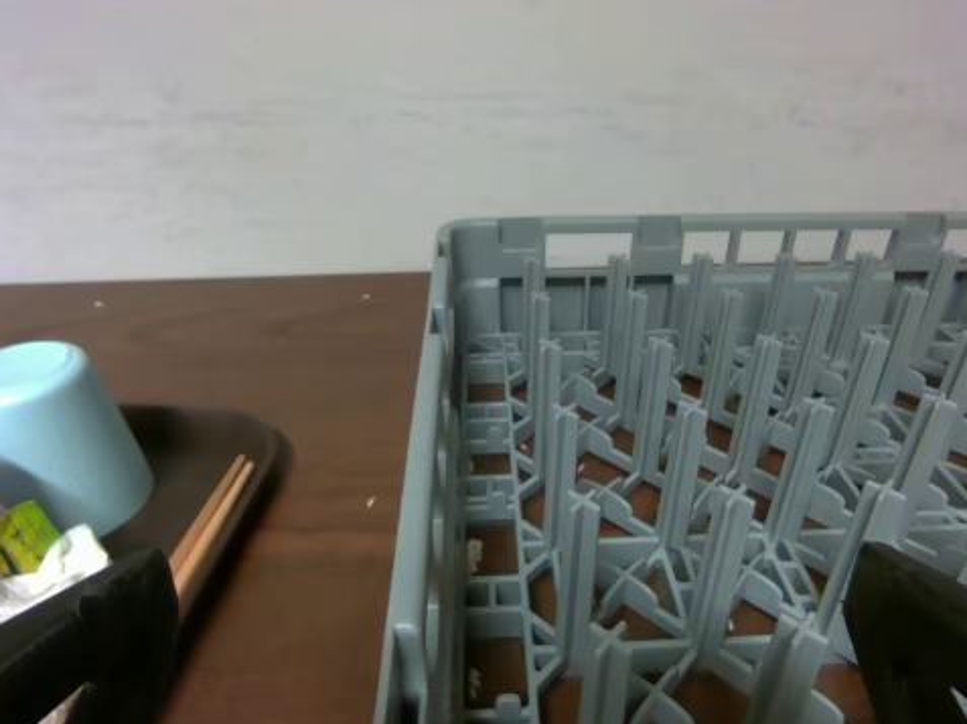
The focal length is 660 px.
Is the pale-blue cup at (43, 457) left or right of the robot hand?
left
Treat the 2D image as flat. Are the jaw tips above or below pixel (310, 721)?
above
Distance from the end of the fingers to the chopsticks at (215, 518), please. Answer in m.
0.270 m
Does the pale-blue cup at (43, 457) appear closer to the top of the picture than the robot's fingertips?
yes
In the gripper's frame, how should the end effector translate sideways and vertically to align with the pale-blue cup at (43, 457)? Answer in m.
0.214 m to the left / 0.091 m down
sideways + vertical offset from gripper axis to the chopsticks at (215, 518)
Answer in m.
0.146 m to the left / 0.131 m down
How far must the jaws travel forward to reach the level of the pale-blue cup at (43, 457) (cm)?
17.8 cm
